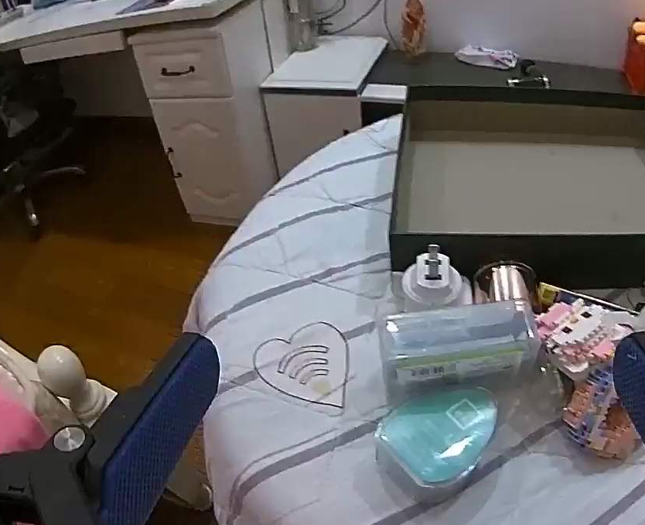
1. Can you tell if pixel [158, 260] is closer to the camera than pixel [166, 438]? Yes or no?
No
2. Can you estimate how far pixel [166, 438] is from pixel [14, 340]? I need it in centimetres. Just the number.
159
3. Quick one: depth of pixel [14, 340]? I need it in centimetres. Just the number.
131
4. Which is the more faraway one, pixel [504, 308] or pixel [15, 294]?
pixel [15, 294]
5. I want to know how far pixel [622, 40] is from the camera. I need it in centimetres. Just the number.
117
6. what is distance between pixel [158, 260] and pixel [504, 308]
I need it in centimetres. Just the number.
139
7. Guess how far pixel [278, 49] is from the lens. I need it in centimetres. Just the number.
138
